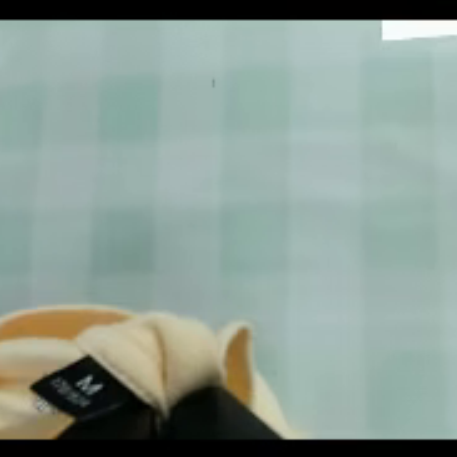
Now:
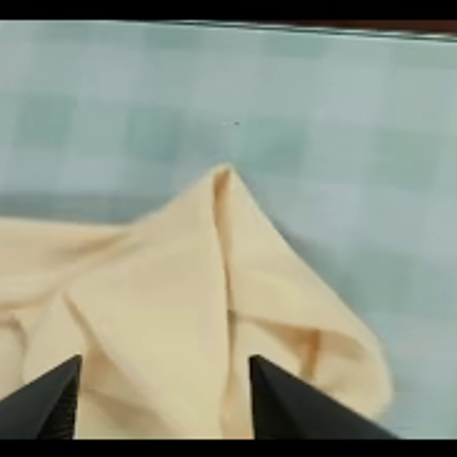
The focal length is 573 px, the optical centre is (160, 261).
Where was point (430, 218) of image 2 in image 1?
out of view
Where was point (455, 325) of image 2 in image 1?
out of view
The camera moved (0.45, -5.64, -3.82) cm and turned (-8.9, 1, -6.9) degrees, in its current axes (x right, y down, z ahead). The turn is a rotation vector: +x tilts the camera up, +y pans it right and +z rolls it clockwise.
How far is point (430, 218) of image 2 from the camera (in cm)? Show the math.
In image 1: out of view, so can't triangulate
Depth by eye ≈ 34.2 cm
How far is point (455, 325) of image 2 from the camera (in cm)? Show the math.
In image 1: out of view, so can't triangulate
Depth by eye ≈ 33.3 cm
